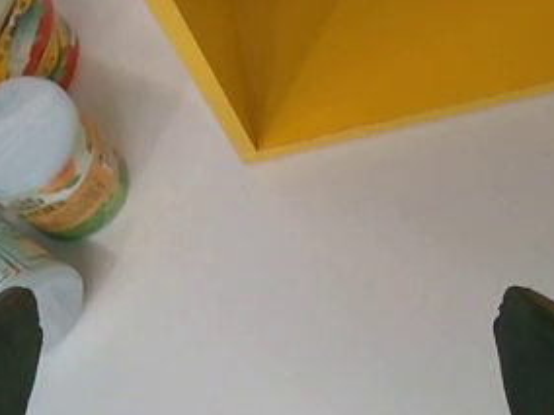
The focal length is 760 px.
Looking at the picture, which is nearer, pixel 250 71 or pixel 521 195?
pixel 521 195

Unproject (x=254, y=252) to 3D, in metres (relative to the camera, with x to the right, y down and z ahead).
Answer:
(-0.014, 0.028, 0.468)

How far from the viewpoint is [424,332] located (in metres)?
0.428

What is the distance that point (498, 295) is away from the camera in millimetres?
426

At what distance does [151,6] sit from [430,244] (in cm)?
21.2

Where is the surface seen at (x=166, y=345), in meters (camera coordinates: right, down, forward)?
(-0.066, 0.083, 0.457)

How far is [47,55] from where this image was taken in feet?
1.667

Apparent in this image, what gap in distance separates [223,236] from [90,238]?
9.0 cm

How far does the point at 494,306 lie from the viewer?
16.71 inches

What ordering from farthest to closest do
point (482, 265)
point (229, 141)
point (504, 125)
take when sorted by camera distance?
point (229, 141), point (504, 125), point (482, 265)

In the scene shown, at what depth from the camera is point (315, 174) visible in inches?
18.86

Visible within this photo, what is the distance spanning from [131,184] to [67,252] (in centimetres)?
6.1

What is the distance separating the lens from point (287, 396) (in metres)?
0.431

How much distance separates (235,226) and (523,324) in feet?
1.150

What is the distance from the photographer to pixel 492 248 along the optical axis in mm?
437

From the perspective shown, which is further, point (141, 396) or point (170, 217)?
point (170, 217)

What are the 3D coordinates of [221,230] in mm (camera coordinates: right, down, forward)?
(-35, 15, 478)

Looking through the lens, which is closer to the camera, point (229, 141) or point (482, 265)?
point (482, 265)

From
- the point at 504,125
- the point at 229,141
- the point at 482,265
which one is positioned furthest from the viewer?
the point at 229,141

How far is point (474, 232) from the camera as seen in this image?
443mm

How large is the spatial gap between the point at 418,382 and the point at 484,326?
48 mm

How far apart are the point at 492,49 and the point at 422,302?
16.6 centimetres

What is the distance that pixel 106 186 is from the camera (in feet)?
1.557
